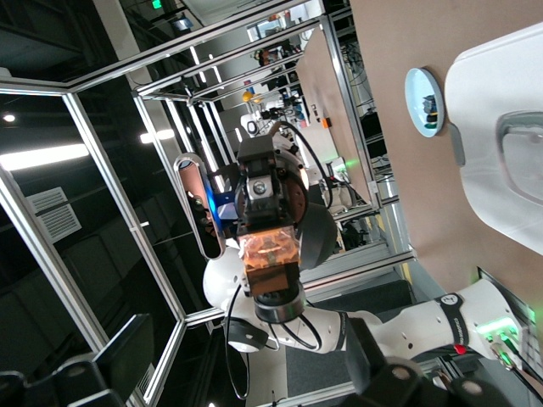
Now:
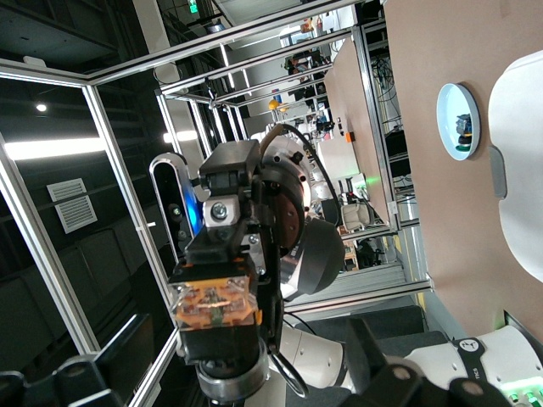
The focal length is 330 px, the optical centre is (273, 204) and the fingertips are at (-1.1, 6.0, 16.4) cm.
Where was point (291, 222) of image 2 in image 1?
[298, 201]
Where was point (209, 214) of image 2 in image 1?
[252, 190]
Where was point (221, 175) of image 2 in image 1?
[254, 161]
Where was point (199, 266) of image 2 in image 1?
[256, 224]
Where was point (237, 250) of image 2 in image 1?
[280, 212]
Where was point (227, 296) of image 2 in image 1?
[280, 242]
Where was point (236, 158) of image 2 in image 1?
[264, 148]
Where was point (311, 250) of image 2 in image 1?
[309, 230]
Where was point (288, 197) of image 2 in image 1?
[294, 181]
